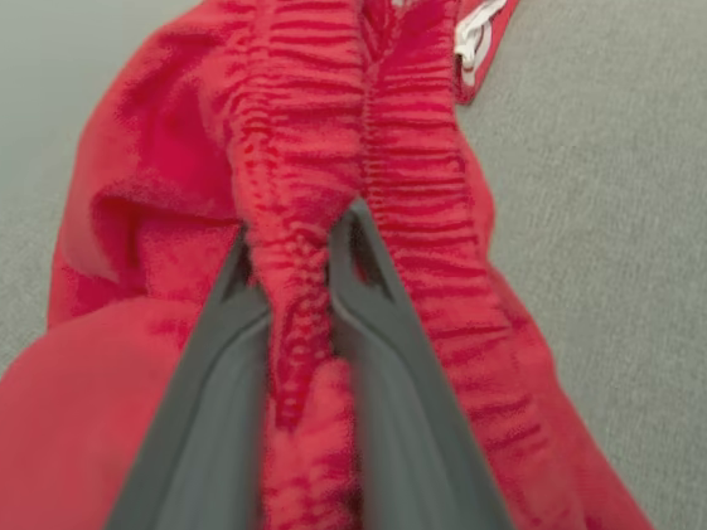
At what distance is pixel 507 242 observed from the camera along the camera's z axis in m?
0.322

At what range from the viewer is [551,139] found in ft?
1.203

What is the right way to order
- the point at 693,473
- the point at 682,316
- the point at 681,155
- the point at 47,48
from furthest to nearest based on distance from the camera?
the point at 47,48 > the point at 681,155 > the point at 682,316 > the point at 693,473

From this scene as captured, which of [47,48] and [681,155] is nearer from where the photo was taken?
[681,155]

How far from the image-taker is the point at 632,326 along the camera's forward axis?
0.294 m

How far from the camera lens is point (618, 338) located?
0.290 m

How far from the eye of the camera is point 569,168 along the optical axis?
0.352m

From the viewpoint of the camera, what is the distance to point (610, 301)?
0.302 metres

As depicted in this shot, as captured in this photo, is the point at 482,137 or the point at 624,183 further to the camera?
the point at 482,137

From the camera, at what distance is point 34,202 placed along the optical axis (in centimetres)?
38.3

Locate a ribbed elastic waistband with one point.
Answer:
[361, 108]

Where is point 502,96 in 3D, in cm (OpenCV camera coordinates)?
(9.6, -10.9, 39.5)

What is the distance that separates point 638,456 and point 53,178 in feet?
1.208

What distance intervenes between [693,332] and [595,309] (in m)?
0.041

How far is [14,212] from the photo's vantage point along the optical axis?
37.9cm

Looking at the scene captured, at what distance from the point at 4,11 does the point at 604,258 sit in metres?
0.640

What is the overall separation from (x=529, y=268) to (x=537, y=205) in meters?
0.043

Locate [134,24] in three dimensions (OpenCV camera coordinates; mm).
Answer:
(-296, -326, 770)
